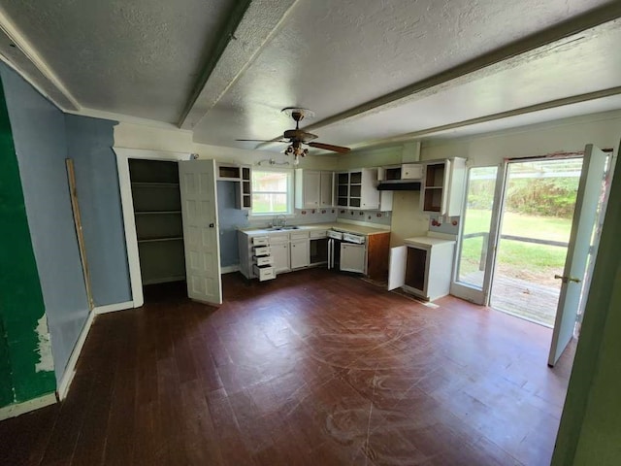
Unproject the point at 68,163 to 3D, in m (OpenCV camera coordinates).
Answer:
(-2.58, -0.74, 2.70)

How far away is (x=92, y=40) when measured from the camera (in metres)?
1.47

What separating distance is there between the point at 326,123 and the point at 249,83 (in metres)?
1.24

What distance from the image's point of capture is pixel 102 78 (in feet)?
6.45

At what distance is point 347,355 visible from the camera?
241cm

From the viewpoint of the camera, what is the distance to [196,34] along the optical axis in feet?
4.66

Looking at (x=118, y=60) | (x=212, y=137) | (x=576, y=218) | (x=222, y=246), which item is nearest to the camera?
(x=118, y=60)

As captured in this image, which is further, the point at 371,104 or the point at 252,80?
the point at 371,104

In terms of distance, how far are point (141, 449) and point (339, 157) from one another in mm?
5344

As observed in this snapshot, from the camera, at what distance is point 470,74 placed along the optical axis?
1.71 meters

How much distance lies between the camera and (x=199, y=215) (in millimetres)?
3340

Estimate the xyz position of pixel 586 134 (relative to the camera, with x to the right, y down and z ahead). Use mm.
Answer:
(2839, -1013, 2602)

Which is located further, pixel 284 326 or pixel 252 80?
pixel 284 326

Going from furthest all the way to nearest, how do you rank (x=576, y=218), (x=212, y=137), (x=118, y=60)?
(x=212, y=137) → (x=576, y=218) → (x=118, y=60)

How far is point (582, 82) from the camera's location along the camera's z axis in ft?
6.11

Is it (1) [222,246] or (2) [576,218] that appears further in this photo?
(1) [222,246]

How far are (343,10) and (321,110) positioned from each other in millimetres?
1440

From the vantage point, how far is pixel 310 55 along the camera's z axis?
1592 millimetres

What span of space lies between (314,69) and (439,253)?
292cm

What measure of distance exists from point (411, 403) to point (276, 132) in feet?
11.1

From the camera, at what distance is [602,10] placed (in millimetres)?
1173

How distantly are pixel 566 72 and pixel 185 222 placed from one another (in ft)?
13.1

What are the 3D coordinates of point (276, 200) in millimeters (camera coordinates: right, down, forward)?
(-703, -664, 5164)
